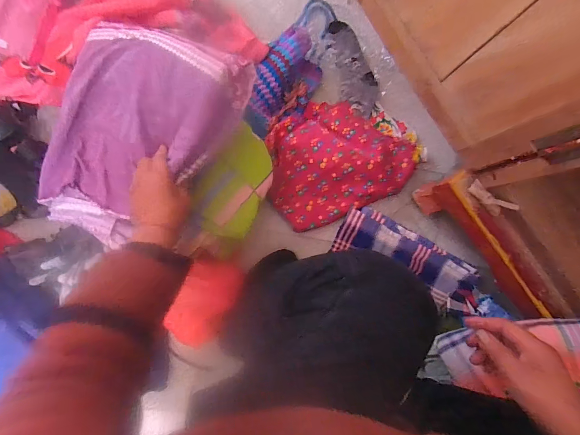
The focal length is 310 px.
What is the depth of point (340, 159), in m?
0.637
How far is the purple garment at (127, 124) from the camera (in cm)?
47.9
